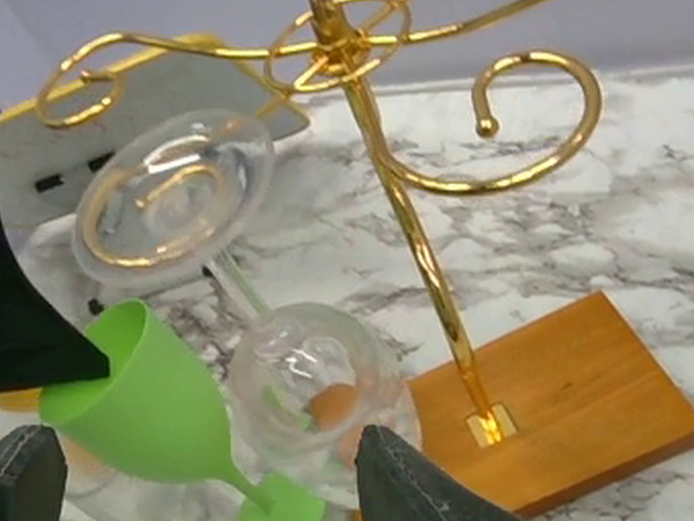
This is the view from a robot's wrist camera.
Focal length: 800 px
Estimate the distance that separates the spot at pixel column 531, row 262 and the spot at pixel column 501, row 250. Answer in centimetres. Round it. 3 cm.
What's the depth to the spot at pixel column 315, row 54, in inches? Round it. 13 in.
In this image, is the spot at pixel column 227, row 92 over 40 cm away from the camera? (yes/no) Yes.
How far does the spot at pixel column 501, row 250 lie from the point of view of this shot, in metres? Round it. 0.64 m.
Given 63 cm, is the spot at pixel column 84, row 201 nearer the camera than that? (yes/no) Yes.
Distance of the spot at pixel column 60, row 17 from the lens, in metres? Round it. 0.92 m.
